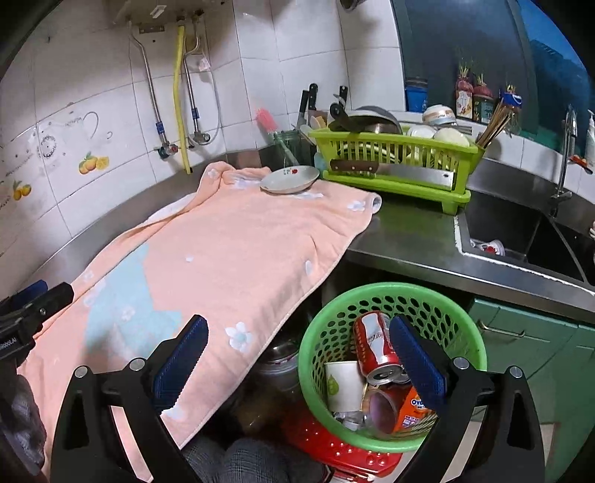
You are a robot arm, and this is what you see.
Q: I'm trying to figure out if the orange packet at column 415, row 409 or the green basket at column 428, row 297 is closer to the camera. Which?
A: the orange packet
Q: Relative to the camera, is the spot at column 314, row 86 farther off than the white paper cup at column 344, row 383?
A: yes
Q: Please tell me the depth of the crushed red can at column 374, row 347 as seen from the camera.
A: 0.291 m
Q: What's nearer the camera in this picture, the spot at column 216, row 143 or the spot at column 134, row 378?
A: the spot at column 134, row 378
